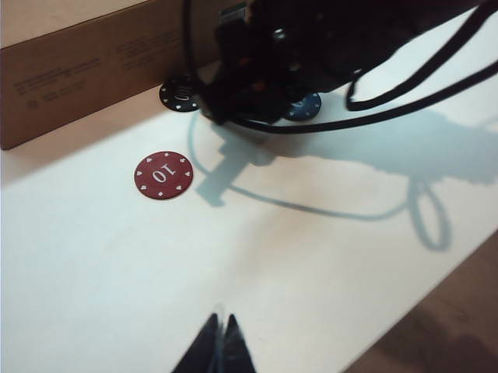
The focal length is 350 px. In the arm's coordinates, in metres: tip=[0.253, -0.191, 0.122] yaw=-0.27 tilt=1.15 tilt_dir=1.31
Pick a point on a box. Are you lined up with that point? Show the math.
Box: pixel (86, 70)
Spot straight below the gripper: below the picture
Offset right in the picture ≈ -0.108 m
Offset up in the picture ≈ 0.182 m
Picture right, in the arm's axes = (cos(yaw), sin(yaw)) = (cos(-0.27), sin(-0.27)) = (0.964, -0.267)
Picture up, in the arm's axes = (-sin(yaw), cos(yaw)) = (0.267, 0.964)
Move = offset right * picture right + offset up * picture up = -0.108 * (0.964, -0.267) + 0.182 * (0.267, 0.964) = (-0.056, 0.204) m
Goal = tip + move = (0.253, -0.191) + (-0.056, 0.204) = (0.197, 0.013) m
Length of the move = sqrt((-0.056)^2 + 0.204^2) = 0.212 m
Lined up (within 0.02 m)? 0.212 >= 0.02, so no
